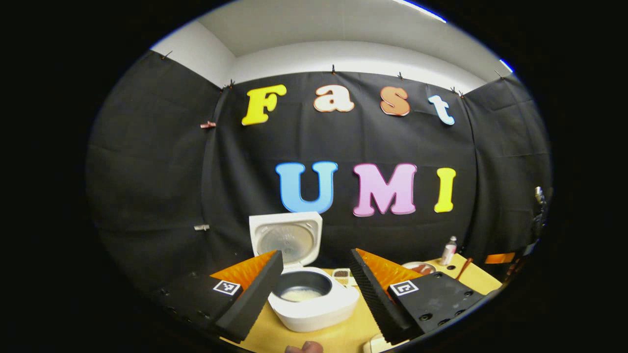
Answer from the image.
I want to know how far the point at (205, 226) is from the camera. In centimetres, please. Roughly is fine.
Around 76 cm.
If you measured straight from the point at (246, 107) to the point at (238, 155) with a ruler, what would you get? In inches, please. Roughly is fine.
Around 16 in.
